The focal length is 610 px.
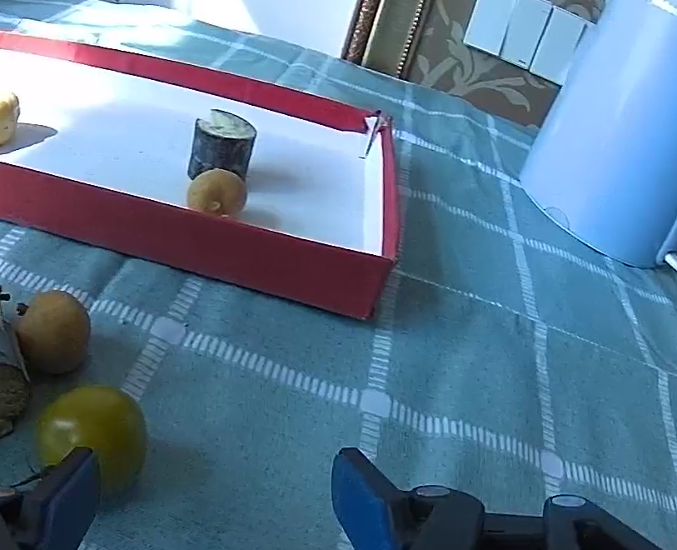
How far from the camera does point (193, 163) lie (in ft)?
1.108

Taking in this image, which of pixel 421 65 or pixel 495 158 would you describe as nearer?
pixel 495 158

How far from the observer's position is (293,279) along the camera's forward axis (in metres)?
0.278

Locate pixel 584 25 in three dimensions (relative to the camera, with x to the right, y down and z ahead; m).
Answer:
(0.305, -0.295, 0.667)

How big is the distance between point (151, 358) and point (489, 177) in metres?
0.357

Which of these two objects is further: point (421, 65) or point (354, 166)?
point (421, 65)

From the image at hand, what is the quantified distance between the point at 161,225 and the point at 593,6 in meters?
0.637

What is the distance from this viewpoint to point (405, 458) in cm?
23.6

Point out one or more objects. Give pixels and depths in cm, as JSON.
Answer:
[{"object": "blue kettle", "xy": [649, 124], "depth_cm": 43.0}, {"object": "green tomato", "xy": [95, 432], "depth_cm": 16.6}]

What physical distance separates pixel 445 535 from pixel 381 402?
0.175 m

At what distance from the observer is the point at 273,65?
0.576 m

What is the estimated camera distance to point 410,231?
1.262 ft

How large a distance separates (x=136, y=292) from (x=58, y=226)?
5.1cm

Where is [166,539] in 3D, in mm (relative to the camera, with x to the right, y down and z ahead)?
(-51, 82, 175)

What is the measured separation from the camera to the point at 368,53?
28.15 inches

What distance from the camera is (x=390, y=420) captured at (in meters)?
0.249

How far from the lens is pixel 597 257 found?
18.26 inches

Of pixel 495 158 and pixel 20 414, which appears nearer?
pixel 20 414
